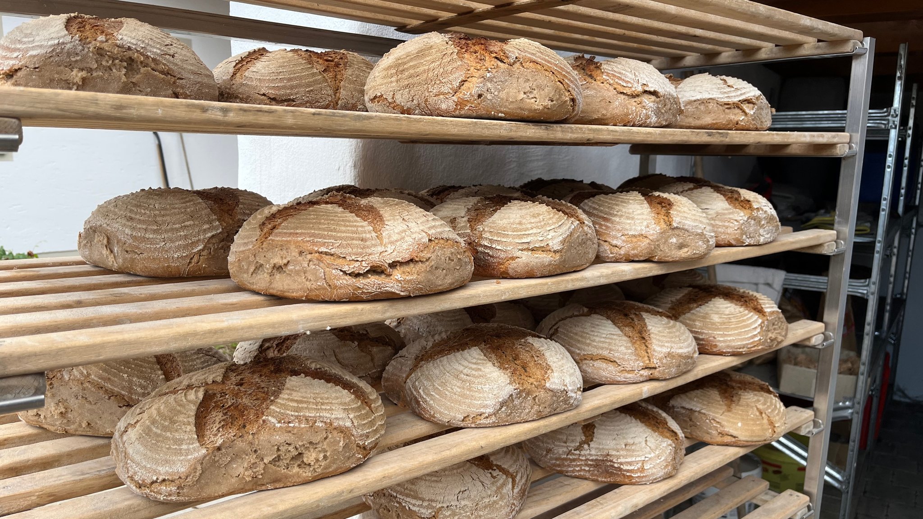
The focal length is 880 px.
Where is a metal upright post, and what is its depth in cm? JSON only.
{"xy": [841, 267], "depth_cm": 137.5}
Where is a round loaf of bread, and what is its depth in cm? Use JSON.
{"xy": [246, 429], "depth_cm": 84.0}
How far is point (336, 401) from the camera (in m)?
0.88
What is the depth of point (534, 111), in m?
0.94
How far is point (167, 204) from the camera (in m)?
0.95
